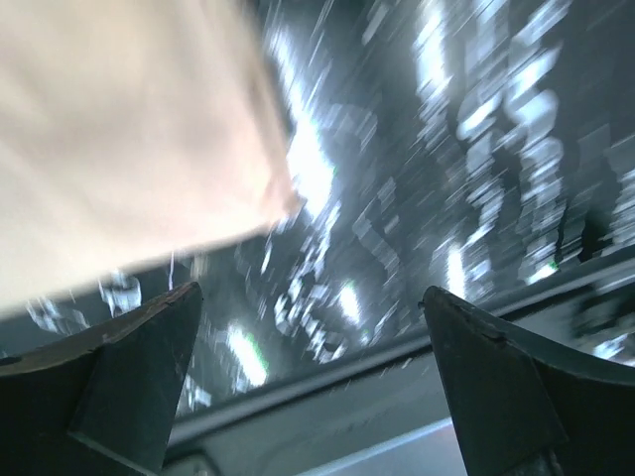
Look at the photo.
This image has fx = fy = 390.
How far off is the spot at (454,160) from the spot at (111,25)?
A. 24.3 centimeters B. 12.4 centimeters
A
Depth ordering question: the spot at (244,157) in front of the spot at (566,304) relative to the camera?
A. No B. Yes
B
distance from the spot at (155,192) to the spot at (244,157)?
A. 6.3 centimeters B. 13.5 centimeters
A
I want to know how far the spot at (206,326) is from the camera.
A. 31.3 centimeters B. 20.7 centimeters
A
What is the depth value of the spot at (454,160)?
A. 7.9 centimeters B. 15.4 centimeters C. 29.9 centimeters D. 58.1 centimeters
C
